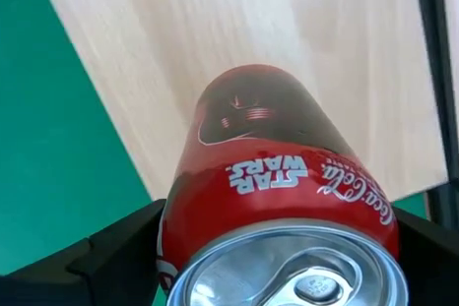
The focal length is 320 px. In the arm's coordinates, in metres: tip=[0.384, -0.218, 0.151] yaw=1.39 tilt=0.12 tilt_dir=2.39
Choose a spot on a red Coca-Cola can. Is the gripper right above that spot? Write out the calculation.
Red Coca-Cola can: pixel (282, 208)
Where the gripper would land: (271, 212)
Error right in the picture ≈ -0.006 m (as if seen from straight overhead; perspective puts the point's pixel right of the landing spot)
Error up in the picture ≈ 0.019 m
Picture right, in the arm's axes = (cos(yaw), sin(yaw)) = (cos(1.39), sin(1.39)) = (0.180, 0.984)
Picture up, in the arm's axes = (-sin(yaw), cos(yaw)) = (-0.984, 0.180)
Move = error right · picture right + error up · picture up = -0.006 · (0.180, 0.984) + 0.019 · (-0.984, 0.180) = (-0.020, -0.002) m
Target = tip + move = (0.384, -0.218) + (-0.020, -0.002) = (0.364, -0.220) m
Distance to move = √((-0.020)² + (-0.002)²) = 0.02010 m
Lined up (within 0.02 m)? 0.02010 ≥ 0.02, so no
